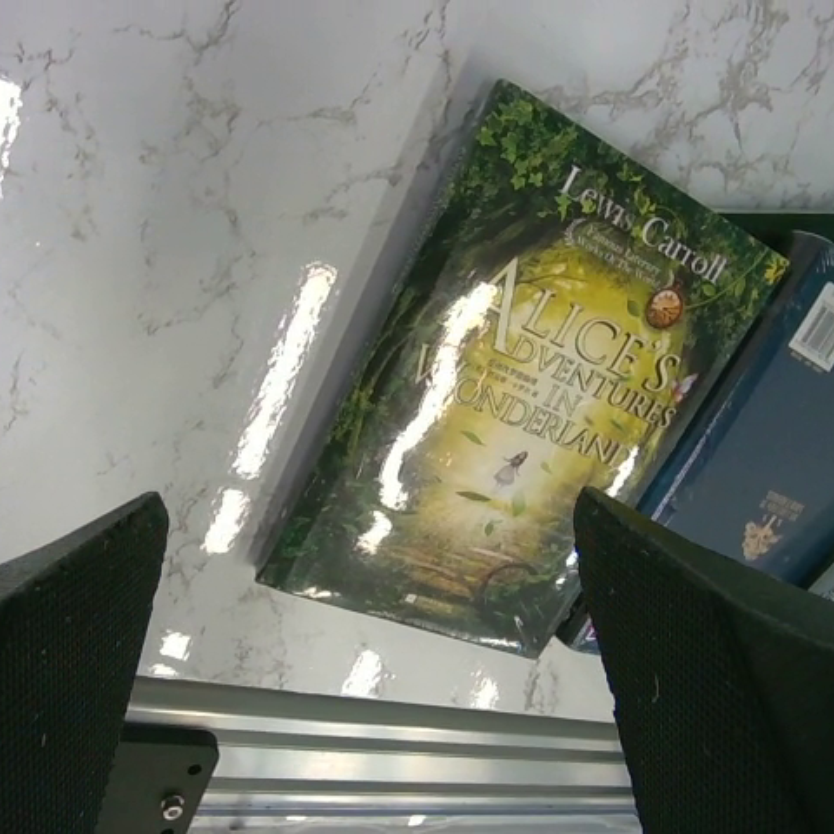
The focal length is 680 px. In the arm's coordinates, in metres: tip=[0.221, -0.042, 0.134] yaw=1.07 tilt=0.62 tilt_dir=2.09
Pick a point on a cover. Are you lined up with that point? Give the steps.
Cover: pixel (577, 299)
Going straight down, the gripper lands at: (253, 359)
Offset right in the image ≈ 0.124 m
Offset up in the image ≈ 0.020 m
Image right, in the arm's axes = (cos(yaw), sin(yaw)) = (cos(1.07), sin(1.07)) = (0.480, 0.877)
Image up, in the arm's axes = (-sin(yaw), cos(yaw)) = (-0.877, 0.480)
Move = offset right · image right + offset up · image up = 0.124 · (0.480, 0.877) + 0.020 · (-0.877, 0.480) = (0.042, 0.118) m
Goal = tip + move = (0.221, -0.042) + (0.042, 0.118) = (0.263, 0.076) m
Length of the move = √(0.042² + 0.118²) = 0.125 m
Lined up (within 0.02 m)? 0.125 ≥ 0.02, so no
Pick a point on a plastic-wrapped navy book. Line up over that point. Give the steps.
Plastic-wrapped navy book: pixel (808, 421)
Going straight down, the gripper lands at: (253, 359)
Offset right in the image ≈ 0.255 m
Offset up in the image ≈ -0.046 m
Image right, in the arm's axes = (cos(yaw), sin(yaw)) = (cos(1.07), sin(1.07)) = (0.480, 0.877)
Image up, in the arm's axes = (-sin(yaw), cos(yaw)) = (-0.877, 0.480)
Move = offset right · image right + offset up · image up = 0.255 · (0.480, 0.877) + (-0.046) · (-0.877, 0.480) = (0.163, 0.202) m
Goal = tip + move = (0.221, -0.042) + (0.163, 0.202) = (0.384, 0.160) m
Length of the move = √(0.163² + 0.202²) = 0.260 m
Lined up to begin with (within 0.02 m)? 0.260 ≥ 0.02, so no
